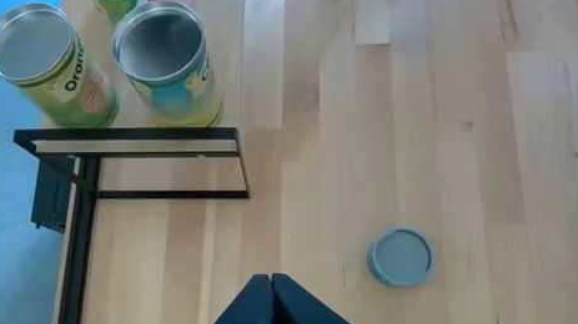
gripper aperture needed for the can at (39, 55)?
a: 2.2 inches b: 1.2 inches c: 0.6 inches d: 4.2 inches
a
